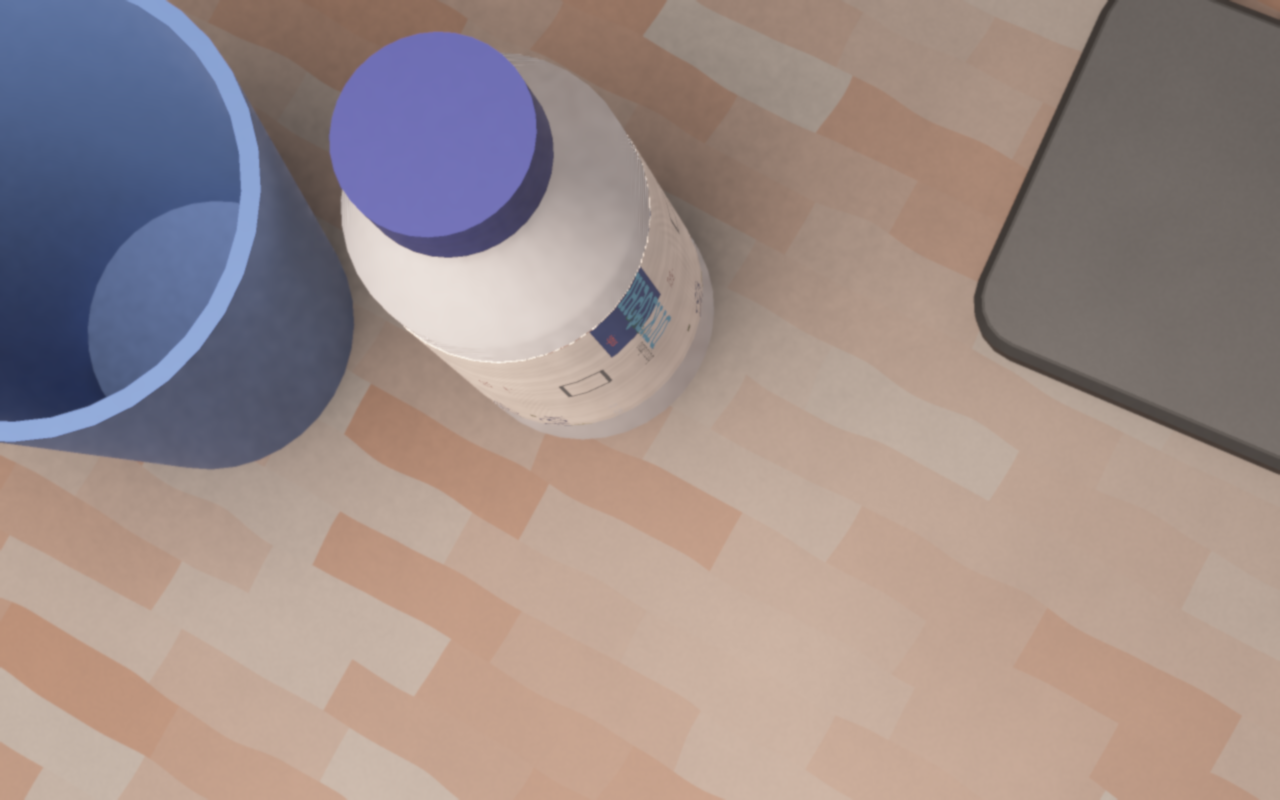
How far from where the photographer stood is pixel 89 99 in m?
0.502

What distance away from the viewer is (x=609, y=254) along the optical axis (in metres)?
0.448

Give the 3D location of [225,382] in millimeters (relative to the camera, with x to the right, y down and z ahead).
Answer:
(-66, -3, 472)

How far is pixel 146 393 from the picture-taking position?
0.445 metres

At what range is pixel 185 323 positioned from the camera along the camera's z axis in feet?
1.791

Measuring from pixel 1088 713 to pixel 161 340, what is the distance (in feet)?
0.594

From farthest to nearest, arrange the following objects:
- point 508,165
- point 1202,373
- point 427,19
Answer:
point 427,19, point 1202,373, point 508,165

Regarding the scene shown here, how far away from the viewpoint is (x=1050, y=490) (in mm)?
519

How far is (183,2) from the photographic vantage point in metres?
0.562

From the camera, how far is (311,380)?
520 millimetres

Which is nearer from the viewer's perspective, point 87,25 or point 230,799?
point 87,25

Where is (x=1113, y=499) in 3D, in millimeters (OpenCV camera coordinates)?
(82, 17, 517)

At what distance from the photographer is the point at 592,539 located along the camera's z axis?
53.0 centimetres

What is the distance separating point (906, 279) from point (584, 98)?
0.327ft

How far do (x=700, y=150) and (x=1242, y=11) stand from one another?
9.9 centimetres

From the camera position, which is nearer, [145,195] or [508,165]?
[508,165]

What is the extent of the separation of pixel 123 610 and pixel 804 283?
13.8 centimetres

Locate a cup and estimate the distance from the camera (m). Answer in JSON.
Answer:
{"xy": [152, 248], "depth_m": 0.550}
